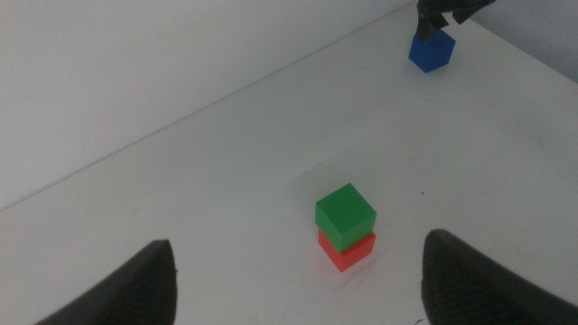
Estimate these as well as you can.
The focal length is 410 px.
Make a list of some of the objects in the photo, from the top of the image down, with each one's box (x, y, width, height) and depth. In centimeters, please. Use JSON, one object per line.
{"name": "green cube", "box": [315, 183, 62, 70], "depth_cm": 44.7}
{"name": "red cube", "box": [319, 229, 57, 43], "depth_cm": 49.0}

